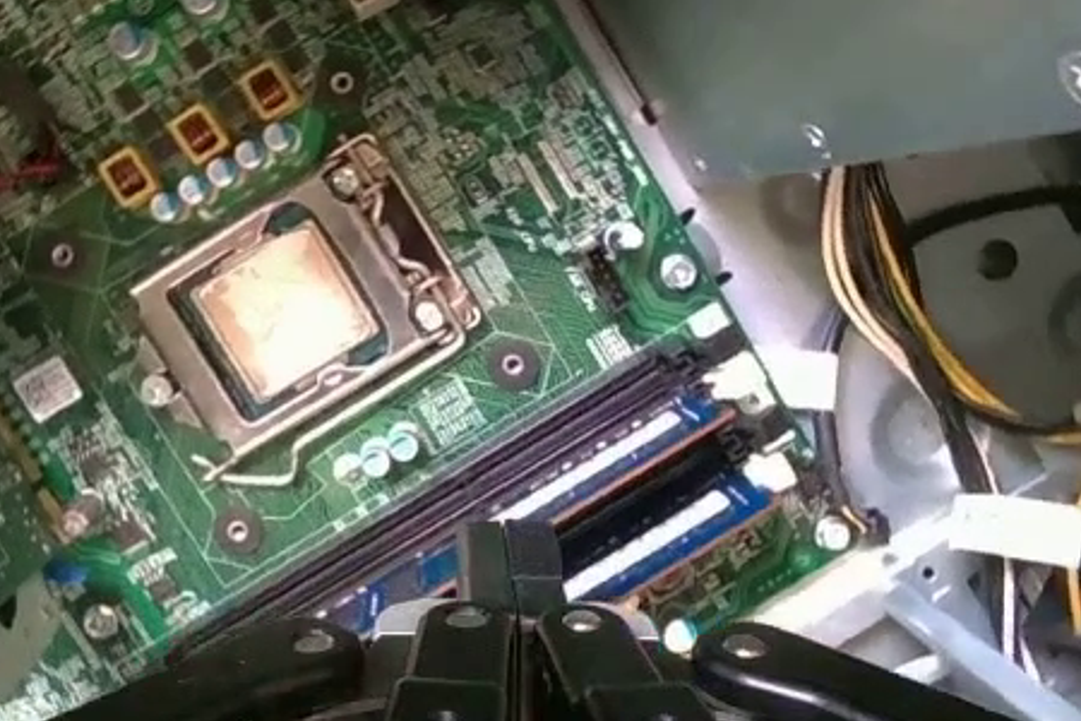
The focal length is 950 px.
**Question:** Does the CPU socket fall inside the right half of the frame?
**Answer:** no

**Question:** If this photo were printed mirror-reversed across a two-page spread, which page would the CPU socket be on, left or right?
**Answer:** right

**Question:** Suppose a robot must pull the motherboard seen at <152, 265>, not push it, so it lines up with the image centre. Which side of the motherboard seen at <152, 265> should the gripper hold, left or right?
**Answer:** right

